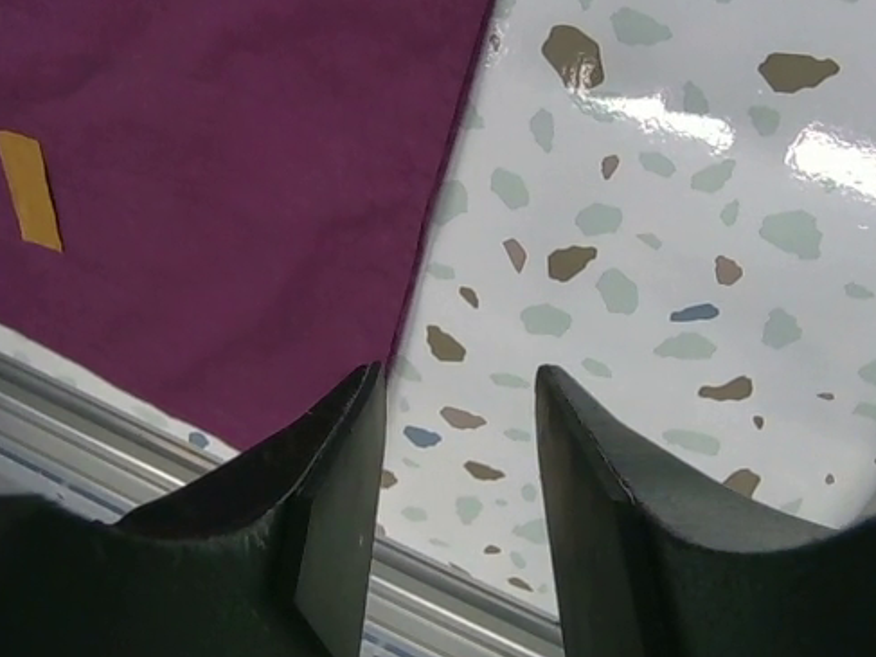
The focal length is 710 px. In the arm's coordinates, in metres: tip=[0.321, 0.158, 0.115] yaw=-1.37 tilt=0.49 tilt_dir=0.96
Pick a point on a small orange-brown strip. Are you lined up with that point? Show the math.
Small orange-brown strip: at (22, 157)
Spot straight below the gripper: (572, 196)
Error right in the picture: about -0.251 m
Error up in the picture: about -0.014 m (measured in the arm's xy plane; from this camera angle, the point appears above the landing spot)
Picture right, in the arm's axes = (cos(yaw), sin(yaw)) = (cos(-1.37), sin(-1.37)) = (0.199, -0.980)
Picture up, in the arm's axes = (-sin(yaw), cos(yaw)) = (0.980, 0.199)
Move = error right * picture right + error up * picture up = -0.251 * (0.199, -0.980) + (-0.014) * (0.980, 0.199) = (-0.064, 0.243) m
Target = tip + move = (0.321, 0.158) + (-0.064, 0.243) = (0.257, 0.401) m
Length of the move = sqrt((-0.064)^2 + 0.243^2) = 0.251 m
Lined up (within 0.02 m)? 0.251 >= 0.02, so no
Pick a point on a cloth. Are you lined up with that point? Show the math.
Cloth: at (229, 40)
Spot straight below the gripper: (572, 196)
Error right in the picture: about -0.124 m
Error up in the picture: about 0.045 m
Picture right, in the arm's axes = (cos(yaw), sin(yaw)) = (cos(-1.37), sin(-1.37)) = (0.199, -0.980)
Picture up, in the arm's axes = (-sin(yaw), cos(yaw)) = (0.980, 0.199)
Move = error right * picture right + error up * picture up = -0.124 * (0.199, -0.980) + 0.045 * (0.980, 0.199) = (0.019, 0.130) m
Target = tip + move = (0.321, 0.158) + (0.019, 0.130) = (0.340, 0.288) m
Length of the move = sqrt(0.019^2 + 0.130^2) = 0.131 m
Lined up (within 0.02 m)? 0.131 >= 0.02, so no
